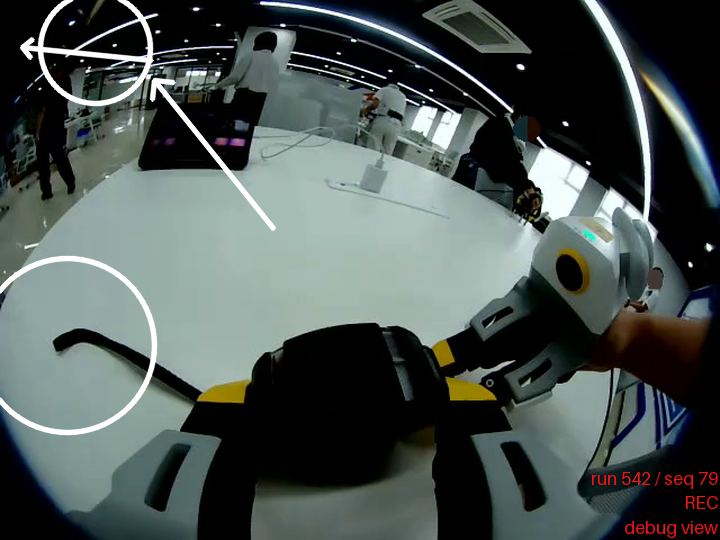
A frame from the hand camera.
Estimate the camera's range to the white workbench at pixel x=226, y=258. 20.5 cm
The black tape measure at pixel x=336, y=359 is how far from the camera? 7.7 cm
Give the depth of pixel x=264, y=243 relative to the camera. 24.1 cm
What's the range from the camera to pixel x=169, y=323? 13.4 cm
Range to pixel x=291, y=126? 85.6 cm
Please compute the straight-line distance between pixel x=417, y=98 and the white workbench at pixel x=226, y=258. 701.3 cm
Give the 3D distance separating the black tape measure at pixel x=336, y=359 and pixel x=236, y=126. 46.1 cm
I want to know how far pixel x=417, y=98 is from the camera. 501.8 cm
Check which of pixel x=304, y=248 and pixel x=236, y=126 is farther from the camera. pixel x=236, y=126
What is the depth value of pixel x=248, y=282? 19.3 cm
